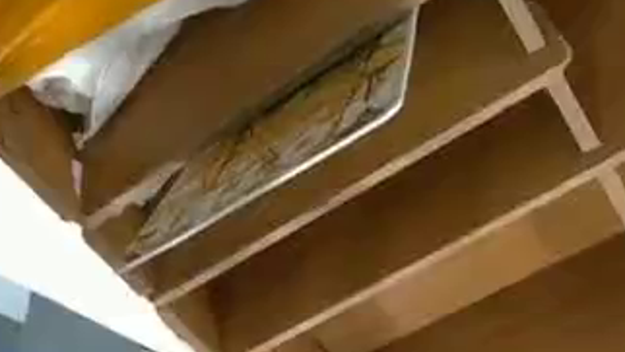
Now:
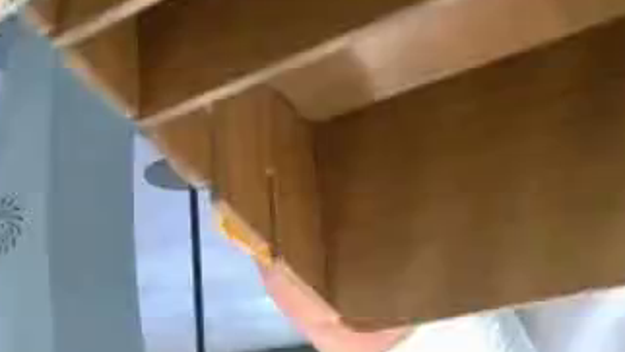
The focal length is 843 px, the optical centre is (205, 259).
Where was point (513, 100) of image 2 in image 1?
[521, 324]
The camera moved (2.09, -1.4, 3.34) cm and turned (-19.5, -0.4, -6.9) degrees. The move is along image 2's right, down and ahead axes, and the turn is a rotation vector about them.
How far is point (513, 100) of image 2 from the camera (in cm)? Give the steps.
Same point in image 1: (521, 324)
Lens distortion: small
With the camera's turn undone = (521, 324) rotated by (19.5, 0.4, 6.9) degrees = (543, 72)
Disparity in x = 543 - 513 = 30 px
Pixels from centre = 543 - 205 = 338 px
Depth = (focal length · move right - pixels from centre · move ahead) / disparity = (843 · 2.09 - 338 · 3.34) / 30 = (1761.87 - 1128.92) / 30 = 632.95 / 30 = 21.1 cm
